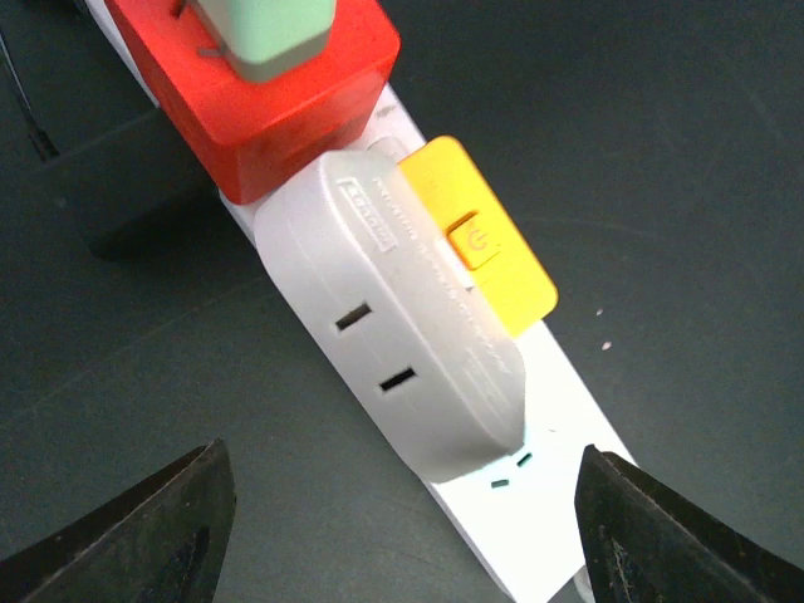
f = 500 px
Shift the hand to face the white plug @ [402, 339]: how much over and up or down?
0.0 in to the left, 1.2 in up
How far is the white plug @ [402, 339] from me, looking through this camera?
3.2 in
